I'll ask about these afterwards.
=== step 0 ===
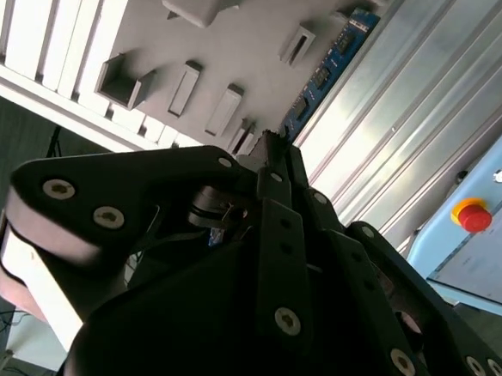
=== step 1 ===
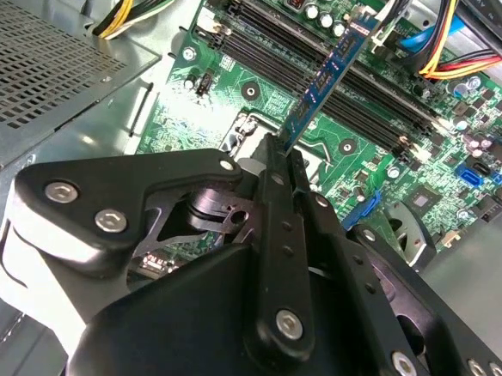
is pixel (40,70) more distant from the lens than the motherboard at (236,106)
No.

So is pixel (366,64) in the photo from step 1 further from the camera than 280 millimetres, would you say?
No.

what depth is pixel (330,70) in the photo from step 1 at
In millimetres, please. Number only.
145

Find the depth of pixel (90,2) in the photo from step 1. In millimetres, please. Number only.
202

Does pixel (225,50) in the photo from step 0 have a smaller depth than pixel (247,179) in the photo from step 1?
No.

